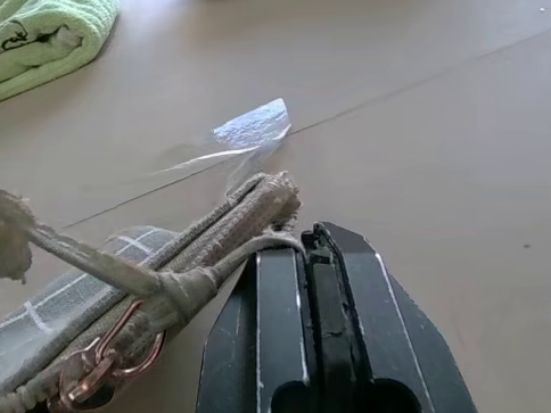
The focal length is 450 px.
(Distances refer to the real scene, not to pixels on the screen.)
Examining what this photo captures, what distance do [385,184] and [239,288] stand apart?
0.09m

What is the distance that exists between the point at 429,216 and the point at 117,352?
0.09 meters

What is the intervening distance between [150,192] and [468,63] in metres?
0.14

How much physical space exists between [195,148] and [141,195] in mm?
32

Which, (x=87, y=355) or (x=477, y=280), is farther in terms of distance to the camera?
(x=477, y=280)

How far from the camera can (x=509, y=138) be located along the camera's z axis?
0.467ft

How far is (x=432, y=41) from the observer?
190 mm

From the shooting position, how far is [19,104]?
331mm

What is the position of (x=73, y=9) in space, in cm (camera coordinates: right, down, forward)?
(-14.5, -14.1, 31.1)

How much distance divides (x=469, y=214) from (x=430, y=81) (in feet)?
0.22

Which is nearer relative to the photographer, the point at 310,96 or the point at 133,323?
the point at 133,323

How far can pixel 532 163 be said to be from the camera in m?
0.13

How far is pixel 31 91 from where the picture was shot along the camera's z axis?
33.9 cm

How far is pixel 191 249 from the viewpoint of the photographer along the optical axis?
0.09m

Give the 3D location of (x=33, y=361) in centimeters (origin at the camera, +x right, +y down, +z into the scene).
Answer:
(-4.7, 3.0, 8.5)

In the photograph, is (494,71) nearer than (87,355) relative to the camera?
No

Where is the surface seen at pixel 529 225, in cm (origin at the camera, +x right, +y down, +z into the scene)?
(6.7, 0.5, 12.1)

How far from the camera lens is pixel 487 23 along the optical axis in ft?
0.60

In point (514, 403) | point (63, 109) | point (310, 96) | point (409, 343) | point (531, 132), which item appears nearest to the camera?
point (409, 343)

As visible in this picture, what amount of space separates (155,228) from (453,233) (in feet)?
0.36

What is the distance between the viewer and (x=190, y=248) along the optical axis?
3.72 inches

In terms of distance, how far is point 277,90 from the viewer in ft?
0.69

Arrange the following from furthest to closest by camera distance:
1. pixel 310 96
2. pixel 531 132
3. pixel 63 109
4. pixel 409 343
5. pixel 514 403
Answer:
pixel 63 109 > pixel 310 96 > pixel 531 132 > pixel 514 403 > pixel 409 343
